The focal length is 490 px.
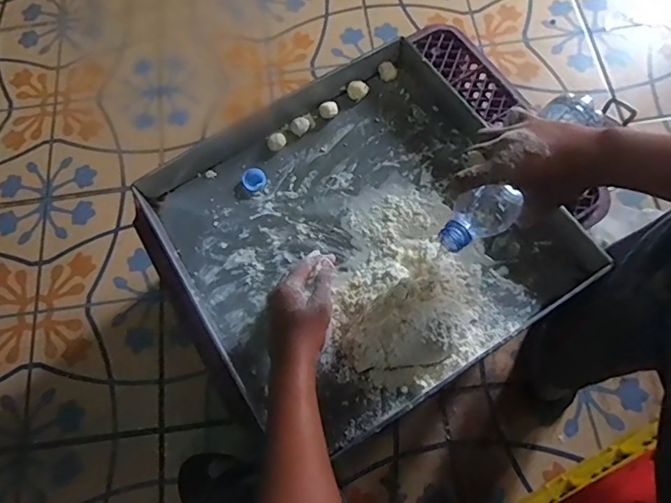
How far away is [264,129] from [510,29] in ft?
2.458

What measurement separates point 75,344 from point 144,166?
0.394 m

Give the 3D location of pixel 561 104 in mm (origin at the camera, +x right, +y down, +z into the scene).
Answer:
(254, -165, 552)

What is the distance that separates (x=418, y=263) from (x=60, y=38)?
1.118 m

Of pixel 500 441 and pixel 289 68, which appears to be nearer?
pixel 500 441

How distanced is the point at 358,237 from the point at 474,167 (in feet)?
0.727

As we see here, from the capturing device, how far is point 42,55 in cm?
120.2

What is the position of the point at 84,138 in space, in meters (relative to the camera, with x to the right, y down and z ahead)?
(-0.568, -0.255, 1.112)

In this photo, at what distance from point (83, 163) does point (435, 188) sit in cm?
79.9

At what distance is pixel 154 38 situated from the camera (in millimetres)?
1223

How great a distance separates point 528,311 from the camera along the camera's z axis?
0.629 metres

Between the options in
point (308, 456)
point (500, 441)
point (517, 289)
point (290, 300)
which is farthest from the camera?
point (500, 441)

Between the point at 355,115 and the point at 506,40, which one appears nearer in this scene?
the point at 355,115

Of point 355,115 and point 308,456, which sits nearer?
point 308,456

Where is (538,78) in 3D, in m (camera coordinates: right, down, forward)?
(0.458, -0.390, 1.109)

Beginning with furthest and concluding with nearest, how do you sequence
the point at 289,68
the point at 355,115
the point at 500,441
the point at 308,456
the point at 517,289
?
the point at 289,68 > the point at 500,441 > the point at 355,115 > the point at 517,289 > the point at 308,456

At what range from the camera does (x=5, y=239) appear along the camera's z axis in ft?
3.307

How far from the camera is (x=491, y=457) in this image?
84.3cm

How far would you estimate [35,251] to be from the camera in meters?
0.995

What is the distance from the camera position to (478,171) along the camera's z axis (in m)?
0.501

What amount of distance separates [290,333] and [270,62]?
76.7 centimetres

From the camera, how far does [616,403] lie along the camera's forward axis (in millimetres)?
856

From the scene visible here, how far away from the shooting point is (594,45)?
1133 millimetres
